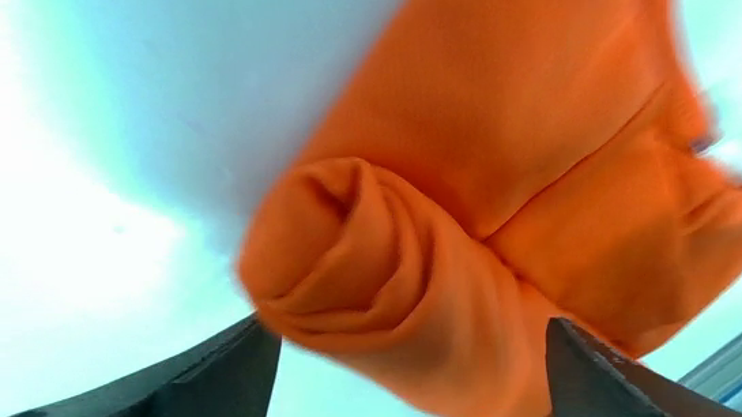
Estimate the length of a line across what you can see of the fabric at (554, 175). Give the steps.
Real span ≈ 14.4 cm
Edges: (398, 396), (670, 13)
Apparent span = √((670 - 398)² + (396 - 13)²) = 470 px
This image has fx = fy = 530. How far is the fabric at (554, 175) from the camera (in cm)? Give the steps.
Distance from the camera = focal length × real span / apparent span = 530 × 14.4 / 470 = 16.2 cm
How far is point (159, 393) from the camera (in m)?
0.087
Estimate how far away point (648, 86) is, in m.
0.175
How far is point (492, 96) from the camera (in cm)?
14.9
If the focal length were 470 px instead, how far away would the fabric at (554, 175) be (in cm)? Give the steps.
Distance from the camera = focal length × real span / apparent span = 470 × 14.4 / 470 = 14.4 cm
